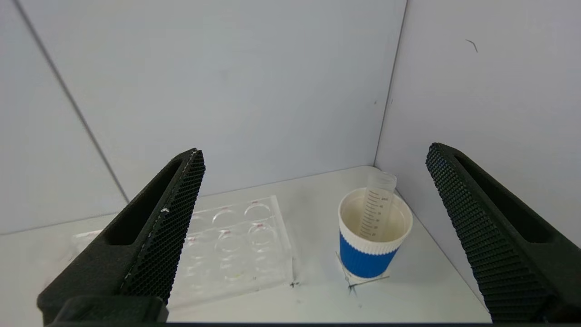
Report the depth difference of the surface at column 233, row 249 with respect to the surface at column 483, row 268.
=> by 26 centimetres
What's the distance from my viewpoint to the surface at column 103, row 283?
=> About 7 centimetres.
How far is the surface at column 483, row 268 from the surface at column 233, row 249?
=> The distance is about 30 centimetres.
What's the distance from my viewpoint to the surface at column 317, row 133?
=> Roughly 45 centimetres from the viewpoint.
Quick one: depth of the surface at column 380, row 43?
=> I'd say 38 centimetres.
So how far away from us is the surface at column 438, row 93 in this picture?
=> Maybe 34 centimetres.
